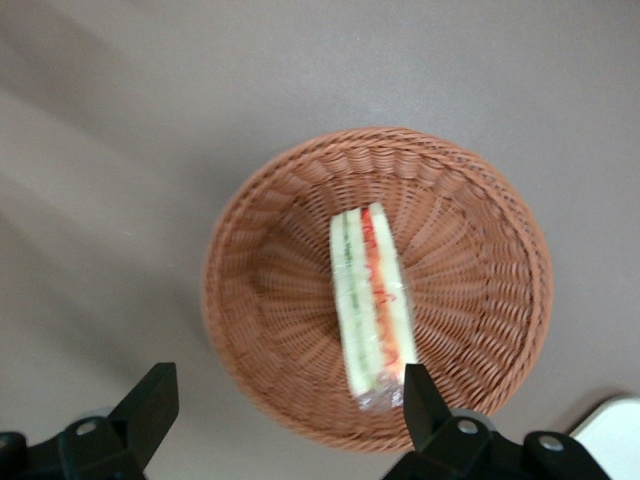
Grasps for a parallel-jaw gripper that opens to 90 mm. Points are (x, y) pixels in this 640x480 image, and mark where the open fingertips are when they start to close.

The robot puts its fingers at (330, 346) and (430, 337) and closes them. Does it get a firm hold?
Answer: Yes

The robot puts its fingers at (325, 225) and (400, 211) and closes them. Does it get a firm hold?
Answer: No

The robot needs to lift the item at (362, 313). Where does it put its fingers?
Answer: [[333, 328], [421, 317]]

